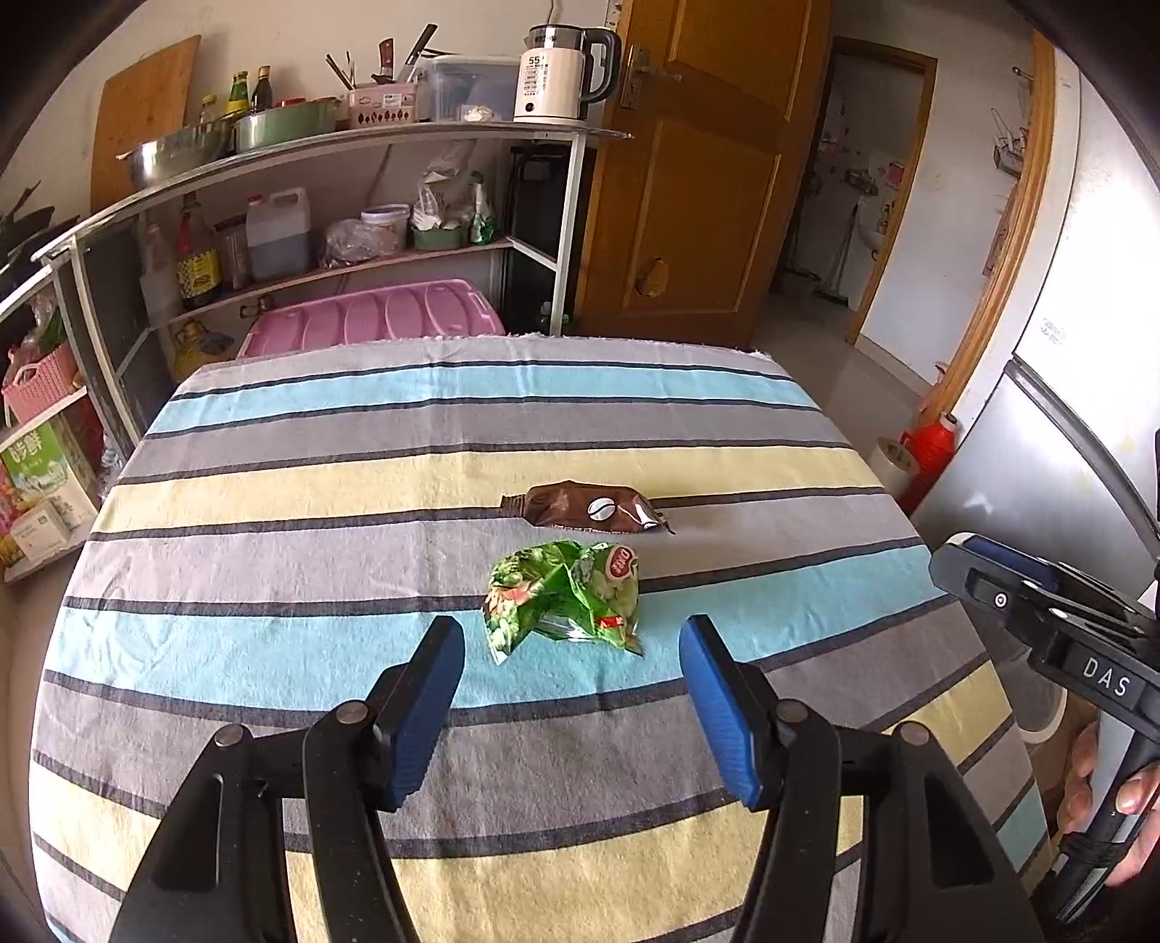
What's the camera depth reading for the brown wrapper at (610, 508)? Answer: The brown wrapper at (610, 508) sits about 22.0 centimeters away.
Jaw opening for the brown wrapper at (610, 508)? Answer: Just about 2.2 centimeters.
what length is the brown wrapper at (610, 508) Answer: Estimated 8.2 centimeters.
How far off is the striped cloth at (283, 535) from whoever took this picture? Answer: Looks like 19.6 centimeters.
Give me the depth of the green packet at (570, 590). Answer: The green packet at (570, 590) sits about 15.8 centimeters away.
